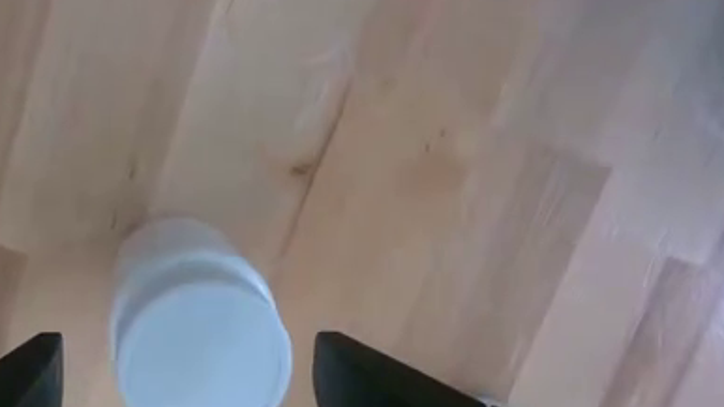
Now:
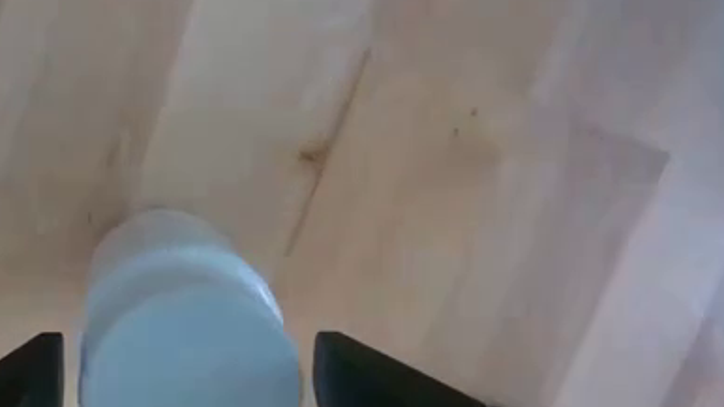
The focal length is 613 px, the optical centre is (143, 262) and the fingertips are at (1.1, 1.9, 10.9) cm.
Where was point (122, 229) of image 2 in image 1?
[141, 234]
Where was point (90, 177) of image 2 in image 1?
[115, 189]
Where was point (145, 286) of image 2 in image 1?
[161, 286]
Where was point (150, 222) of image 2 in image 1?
[166, 228]
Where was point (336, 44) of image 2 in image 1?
[324, 75]
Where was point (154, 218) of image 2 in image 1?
[169, 225]
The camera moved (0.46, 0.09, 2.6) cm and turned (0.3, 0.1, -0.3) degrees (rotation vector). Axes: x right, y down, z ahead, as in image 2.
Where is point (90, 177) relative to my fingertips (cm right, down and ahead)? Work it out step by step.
In image 1: (115, 189)
Lens distortion: small
Corrected for the turn = (115, 189) rotated by (-0.3, -0.1, 0.3) degrees = (114, 192)
Parallax in x = 114 − 90 = 24 px
Pixels from centre = 114 − 143 = -29 px
Depth = (focal length × move right − pixels from centre × move ahead) / parallax = (613 × 0.46 − (-29) × 2.6) / 24 = (281.98 − (-75.4)) / 24 = 357.38 / 24 = 14.9 cm
Right of the camera = (x − centre x) × depth / focal length = (90 − 143) × 14.9 / 613 = -1.3 cm
Down from the camera = (y − centre y) × depth / focal length = (177 − 262) × 14.9 / 613 = -2.1 cm
Offset = (right, down, depth) − fingertips = (-1.3, -2.1, 14.9) − (1.1, 1.9, 10.9) = (-2.4, -4.0, 4.0) cm
If I closed now, would that point be between the fingertips? no
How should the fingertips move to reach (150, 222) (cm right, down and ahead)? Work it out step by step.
In image 1: (166, 228)
Lens distortion: small
Corrected for the turn = (166, 228) rotated by (-0.3, -0.1, 0.3) degrees = (165, 231)
Parallax in x = 165 − 150 = 15 px
Pixels from centre = 165 − 143 = 22 px
Depth = (focal length × move right − pixels from centre × move ahead) / parallax = (613 × 0.46 − 22 × 2.6) / 15 = (281.98 − 57.2) / 15 = 224.78 / 15 = 15.0 cm
Right of the camera = (x − centre x) × depth / focal length = (150 − 143) × 15.0 / 613 = 0.2 cm
Down from the camera = (y − centre y) × depth / focal length = (222 − 262) × 15.0 / 613 = -1.0 cm
Offset = (right, down, depth) − fingertips = (0.2, -1.0, 15.0) − (1.1, 1.9, 10.9) = (-0.9, -2.9, 4.1) cm
If I closed now, would that point be between the fingertips? no
